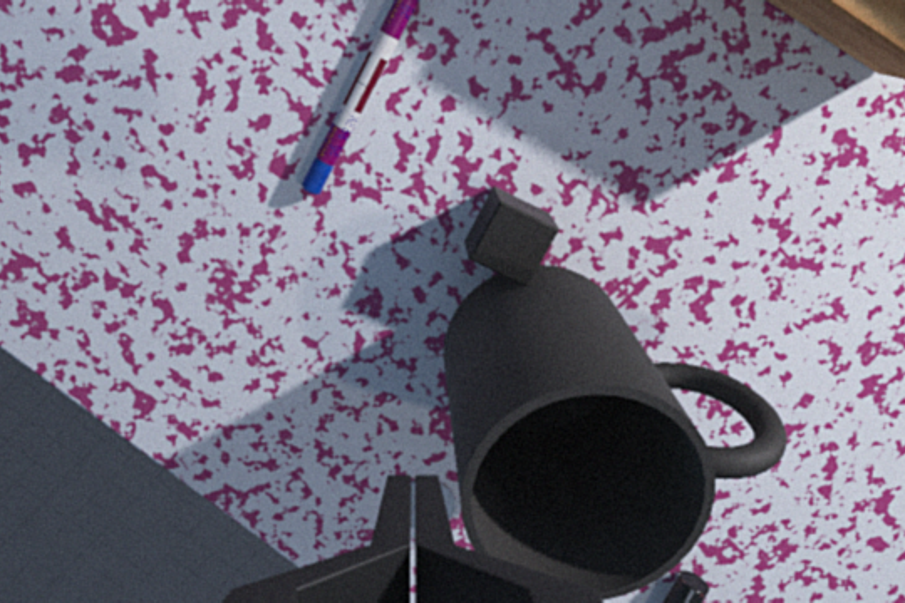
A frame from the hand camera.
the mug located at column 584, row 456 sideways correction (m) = 0.06 to the right
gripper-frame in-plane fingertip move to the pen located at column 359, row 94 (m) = 0.02 to the left / 0.07 up
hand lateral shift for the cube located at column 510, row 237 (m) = 0.03 to the right
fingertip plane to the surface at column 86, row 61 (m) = 0.17
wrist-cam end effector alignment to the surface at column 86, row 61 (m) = 0.11 to the left / 0.08 up
